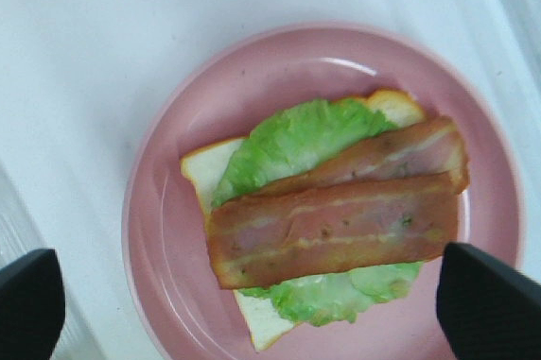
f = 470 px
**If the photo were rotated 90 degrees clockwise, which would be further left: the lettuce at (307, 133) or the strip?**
the strip

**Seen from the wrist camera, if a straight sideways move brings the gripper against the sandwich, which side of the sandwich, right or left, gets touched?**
left

